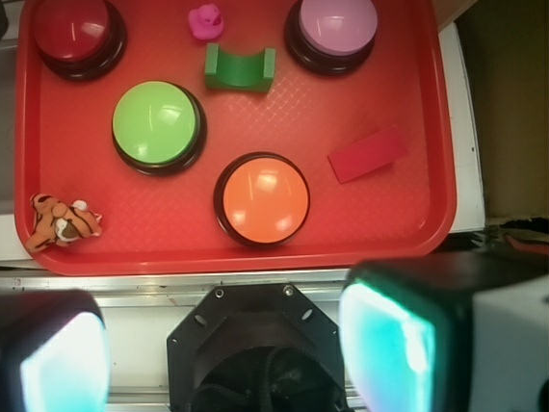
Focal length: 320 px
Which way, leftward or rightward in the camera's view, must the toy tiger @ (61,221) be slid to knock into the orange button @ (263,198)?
Rightward
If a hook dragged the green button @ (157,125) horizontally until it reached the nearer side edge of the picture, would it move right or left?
Left
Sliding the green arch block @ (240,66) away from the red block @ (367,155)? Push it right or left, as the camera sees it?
Left
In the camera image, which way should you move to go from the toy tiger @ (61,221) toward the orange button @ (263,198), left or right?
Right
